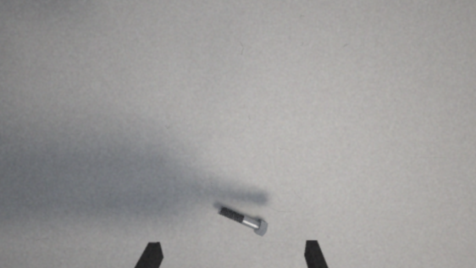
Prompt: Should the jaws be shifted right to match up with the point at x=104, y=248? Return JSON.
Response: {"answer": false}

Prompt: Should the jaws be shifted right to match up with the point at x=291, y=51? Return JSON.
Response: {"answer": true}

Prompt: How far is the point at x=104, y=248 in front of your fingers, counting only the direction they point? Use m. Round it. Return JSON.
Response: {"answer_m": 0.05}

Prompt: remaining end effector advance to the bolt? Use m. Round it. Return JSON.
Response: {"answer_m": 0.04}

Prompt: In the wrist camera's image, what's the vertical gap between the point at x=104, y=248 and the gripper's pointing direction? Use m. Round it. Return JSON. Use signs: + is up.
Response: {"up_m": -0.05}

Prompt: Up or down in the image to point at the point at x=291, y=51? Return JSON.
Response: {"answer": "up"}

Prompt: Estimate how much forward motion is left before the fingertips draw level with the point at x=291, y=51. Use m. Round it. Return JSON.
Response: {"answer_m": 0.05}

